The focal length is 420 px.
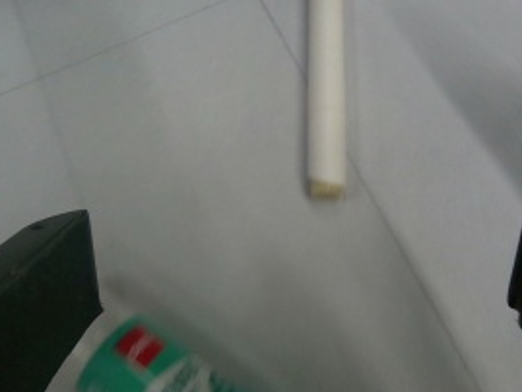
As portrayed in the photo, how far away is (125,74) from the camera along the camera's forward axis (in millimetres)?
160

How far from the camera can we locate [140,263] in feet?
0.457

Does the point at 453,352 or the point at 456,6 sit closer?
the point at 453,352

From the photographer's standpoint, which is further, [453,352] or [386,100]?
[386,100]

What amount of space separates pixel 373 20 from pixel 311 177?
68mm

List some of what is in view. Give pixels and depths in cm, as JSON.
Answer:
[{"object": "white stick", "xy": [326, 74], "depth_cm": 15.5}, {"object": "green-and-white glue stick", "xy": [173, 381], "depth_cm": 10.6}]

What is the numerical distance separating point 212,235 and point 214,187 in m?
0.017

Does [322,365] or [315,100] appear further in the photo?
[315,100]

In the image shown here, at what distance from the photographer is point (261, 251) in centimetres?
13.8

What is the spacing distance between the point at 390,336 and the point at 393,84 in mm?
87

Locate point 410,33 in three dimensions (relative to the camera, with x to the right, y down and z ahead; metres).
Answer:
(0.056, -0.061, 0.158)

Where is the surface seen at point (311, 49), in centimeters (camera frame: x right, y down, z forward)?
(1.9, -5.5, 15.9)

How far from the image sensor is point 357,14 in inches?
6.37

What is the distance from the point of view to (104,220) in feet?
0.474

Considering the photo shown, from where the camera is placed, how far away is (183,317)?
0.438 feet

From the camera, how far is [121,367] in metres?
0.106

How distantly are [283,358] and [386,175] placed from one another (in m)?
0.068

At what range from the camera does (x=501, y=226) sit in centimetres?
13.5
